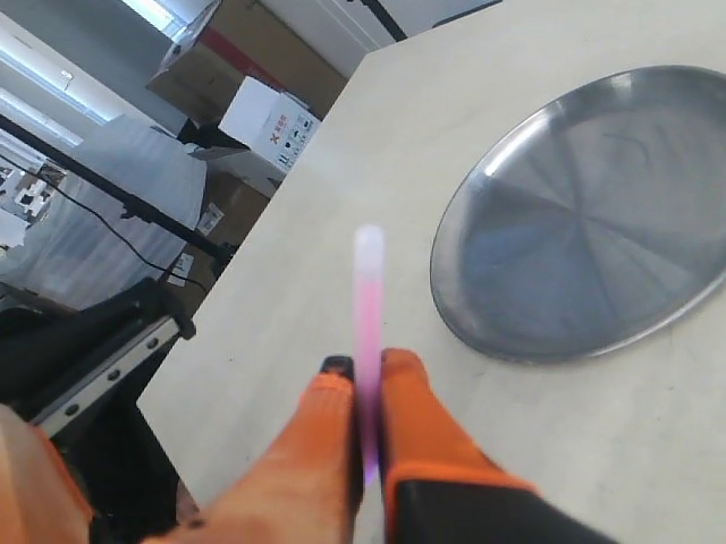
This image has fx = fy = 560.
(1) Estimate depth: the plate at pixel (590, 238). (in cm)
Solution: 40.9
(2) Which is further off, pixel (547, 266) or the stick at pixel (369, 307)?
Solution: pixel (547, 266)
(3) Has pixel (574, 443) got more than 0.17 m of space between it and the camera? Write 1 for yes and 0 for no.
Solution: 1
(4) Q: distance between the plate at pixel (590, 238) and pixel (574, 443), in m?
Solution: 0.150
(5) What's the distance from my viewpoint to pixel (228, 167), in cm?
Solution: 257.3
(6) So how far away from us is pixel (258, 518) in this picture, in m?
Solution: 0.062
